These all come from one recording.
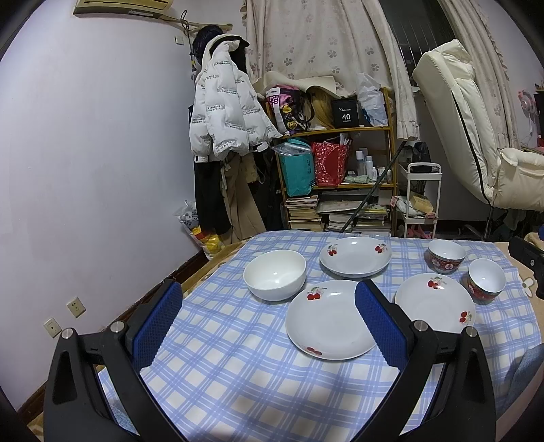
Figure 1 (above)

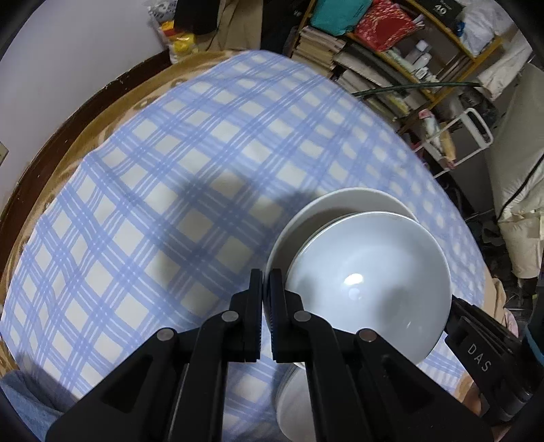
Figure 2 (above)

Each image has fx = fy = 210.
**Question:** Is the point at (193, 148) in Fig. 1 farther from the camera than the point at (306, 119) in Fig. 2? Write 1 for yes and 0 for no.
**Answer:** 1

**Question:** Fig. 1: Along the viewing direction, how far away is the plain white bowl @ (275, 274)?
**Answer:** ~493 mm

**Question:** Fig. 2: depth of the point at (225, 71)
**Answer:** ~303 mm

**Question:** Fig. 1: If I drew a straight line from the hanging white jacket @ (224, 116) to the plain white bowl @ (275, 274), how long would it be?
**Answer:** ~744 mm

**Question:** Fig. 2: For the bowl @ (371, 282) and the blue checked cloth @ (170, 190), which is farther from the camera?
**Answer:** the blue checked cloth

